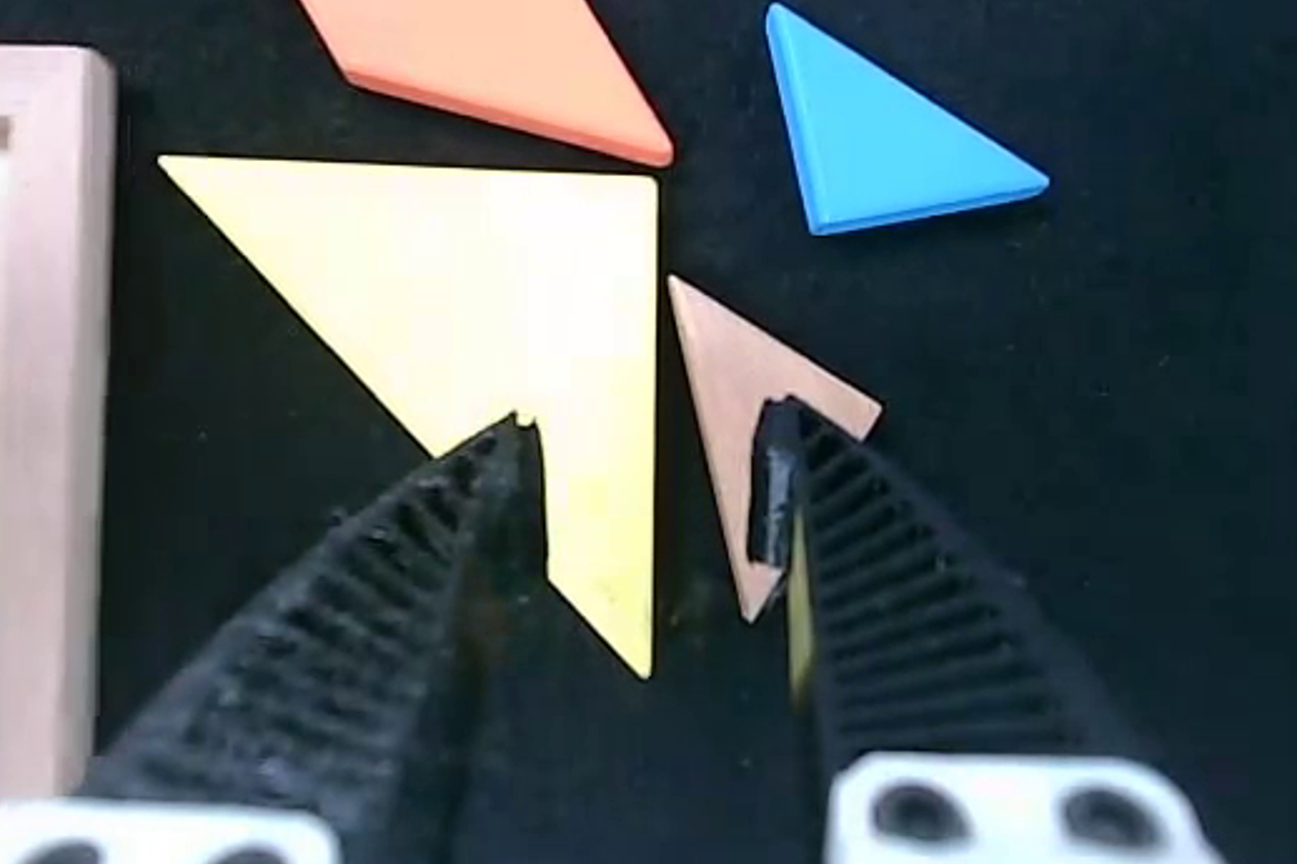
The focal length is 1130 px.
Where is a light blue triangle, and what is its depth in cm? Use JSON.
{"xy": [890, 138], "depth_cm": 16.3}
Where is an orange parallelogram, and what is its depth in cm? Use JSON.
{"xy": [446, 13], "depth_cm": 16.5}
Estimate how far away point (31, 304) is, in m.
0.157
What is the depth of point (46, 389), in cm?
15.3
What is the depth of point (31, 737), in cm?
15.0
